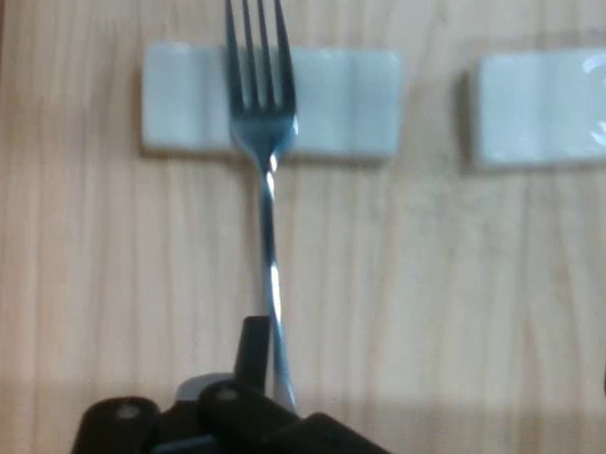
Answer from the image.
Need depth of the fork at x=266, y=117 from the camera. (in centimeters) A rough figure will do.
30 centimeters.
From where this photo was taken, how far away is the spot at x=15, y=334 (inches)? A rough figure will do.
13 inches.
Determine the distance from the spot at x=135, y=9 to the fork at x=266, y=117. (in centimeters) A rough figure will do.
8 centimeters.
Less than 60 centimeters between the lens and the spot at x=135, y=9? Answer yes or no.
Yes.
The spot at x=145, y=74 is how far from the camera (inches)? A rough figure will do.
12 inches.
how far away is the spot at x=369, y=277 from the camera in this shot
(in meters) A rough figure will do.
0.32 meters.
